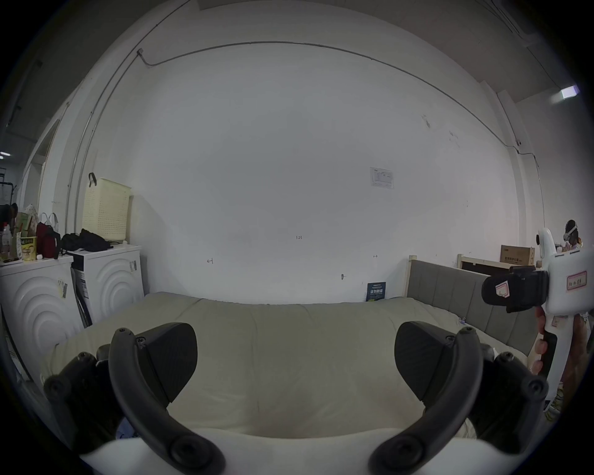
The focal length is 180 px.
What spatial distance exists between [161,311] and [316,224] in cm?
117.2

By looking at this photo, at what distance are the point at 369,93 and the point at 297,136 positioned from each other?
0.98 meters

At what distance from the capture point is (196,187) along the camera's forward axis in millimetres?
1149

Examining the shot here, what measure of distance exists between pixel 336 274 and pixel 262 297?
0.57 m

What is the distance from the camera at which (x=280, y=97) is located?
1.19m

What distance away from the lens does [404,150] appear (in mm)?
1290

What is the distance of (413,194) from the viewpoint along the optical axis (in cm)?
130.6

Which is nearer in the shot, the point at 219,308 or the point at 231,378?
the point at 231,378

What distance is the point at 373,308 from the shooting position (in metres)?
1.06

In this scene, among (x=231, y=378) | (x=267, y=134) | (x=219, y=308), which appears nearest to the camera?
(x=231, y=378)

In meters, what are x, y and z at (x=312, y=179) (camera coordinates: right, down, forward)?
(0.112, -0.425, 1.230)

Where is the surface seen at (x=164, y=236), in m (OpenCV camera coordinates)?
(-1.052, -0.014, 1.133)

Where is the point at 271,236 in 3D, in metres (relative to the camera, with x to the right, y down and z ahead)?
(-0.181, -0.015, 1.210)

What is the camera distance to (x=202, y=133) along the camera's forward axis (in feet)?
3.72

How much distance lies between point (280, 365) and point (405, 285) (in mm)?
1242

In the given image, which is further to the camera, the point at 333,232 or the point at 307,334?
the point at 333,232

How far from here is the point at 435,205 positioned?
52.22 inches

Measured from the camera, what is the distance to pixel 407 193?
1.30 meters

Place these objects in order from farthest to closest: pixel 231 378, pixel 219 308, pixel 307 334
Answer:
1. pixel 219 308
2. pixel 307 334
3. pixel 231 378

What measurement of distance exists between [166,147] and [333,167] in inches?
55.89

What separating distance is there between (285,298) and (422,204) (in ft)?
4.71

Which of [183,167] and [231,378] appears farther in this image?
[183,167]

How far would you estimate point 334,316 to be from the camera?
97.1 cm
